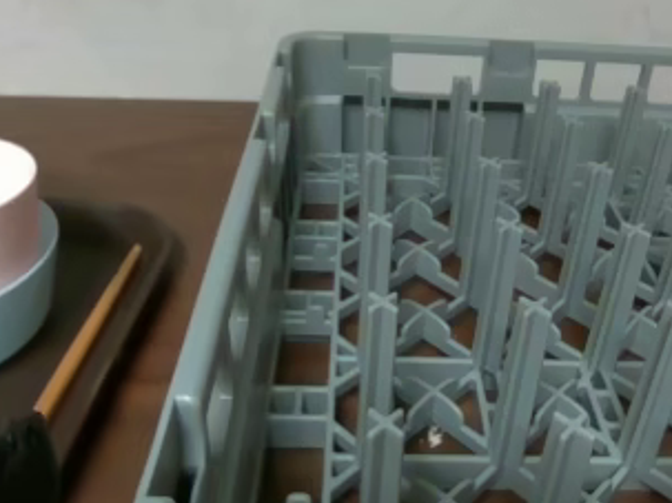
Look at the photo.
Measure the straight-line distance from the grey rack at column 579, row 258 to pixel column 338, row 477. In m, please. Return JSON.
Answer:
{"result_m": 0.163}
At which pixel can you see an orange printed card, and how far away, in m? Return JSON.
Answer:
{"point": null, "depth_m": null}
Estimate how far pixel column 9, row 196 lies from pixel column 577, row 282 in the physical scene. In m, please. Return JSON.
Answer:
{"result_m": 0.263}
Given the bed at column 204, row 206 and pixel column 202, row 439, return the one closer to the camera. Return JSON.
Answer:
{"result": null}
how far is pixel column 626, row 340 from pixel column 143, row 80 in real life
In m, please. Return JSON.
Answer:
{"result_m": 0.437}
